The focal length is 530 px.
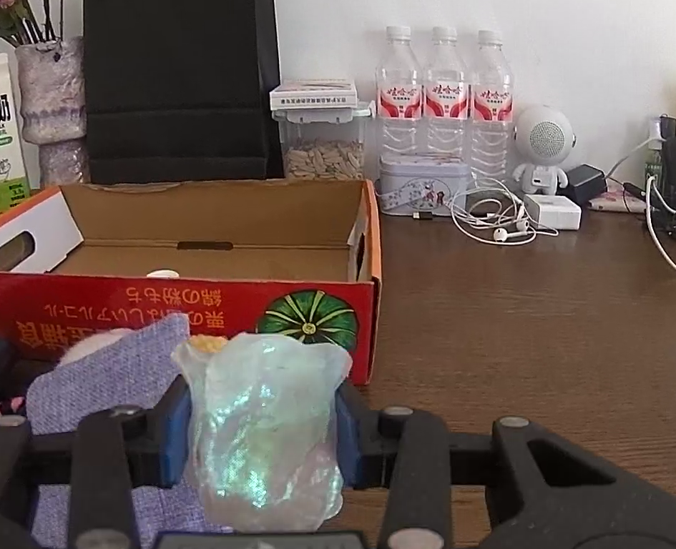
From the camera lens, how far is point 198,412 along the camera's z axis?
0.115 metres

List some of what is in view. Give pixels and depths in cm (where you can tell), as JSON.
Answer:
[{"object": "iridescent crumpled plastic bag", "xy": [265, 432], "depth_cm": 11.5}, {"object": "red cardboard tray", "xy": [147, 310]}, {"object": "brown wooden table", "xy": [547, 360], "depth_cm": 34.4}]

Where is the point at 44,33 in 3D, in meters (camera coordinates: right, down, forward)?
(-0.412, -0.350, 0.624)

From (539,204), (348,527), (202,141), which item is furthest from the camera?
(202,141)

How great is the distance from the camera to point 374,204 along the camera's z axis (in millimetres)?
415

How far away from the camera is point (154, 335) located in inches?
9.15

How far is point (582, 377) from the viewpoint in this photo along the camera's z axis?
326 millimetres

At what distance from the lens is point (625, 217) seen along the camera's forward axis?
2.090 feet

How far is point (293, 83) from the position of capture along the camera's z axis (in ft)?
2.045

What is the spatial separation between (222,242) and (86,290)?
0.759ft

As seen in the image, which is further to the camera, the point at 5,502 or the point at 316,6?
the point at 316,6

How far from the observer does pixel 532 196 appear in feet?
1.990

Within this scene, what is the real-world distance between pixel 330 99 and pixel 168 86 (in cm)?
21.6

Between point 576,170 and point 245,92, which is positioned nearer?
point 245,92

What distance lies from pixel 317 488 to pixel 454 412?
201 millimetres

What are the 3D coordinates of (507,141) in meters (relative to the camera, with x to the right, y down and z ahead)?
(0.228, -0.173, 0.667)

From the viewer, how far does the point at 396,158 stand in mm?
636

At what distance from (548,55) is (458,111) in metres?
0.165
